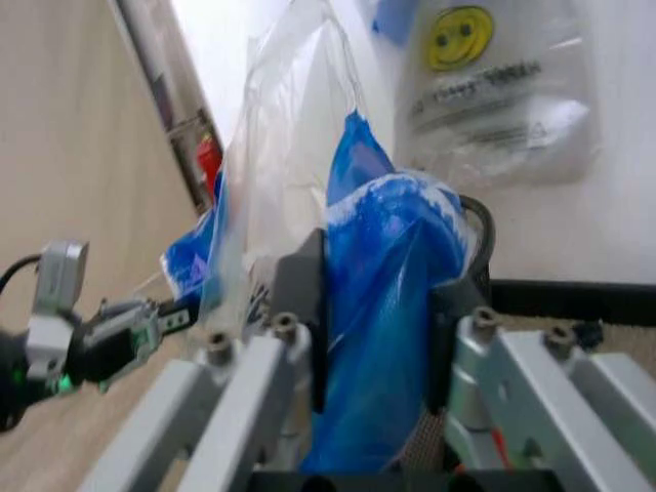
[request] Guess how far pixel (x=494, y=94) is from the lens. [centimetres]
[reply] Around 46.9 centimetres.
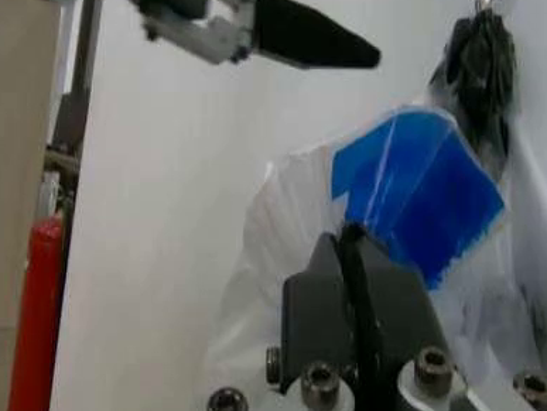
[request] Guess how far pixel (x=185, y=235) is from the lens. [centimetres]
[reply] Around 65.4 centimetres.
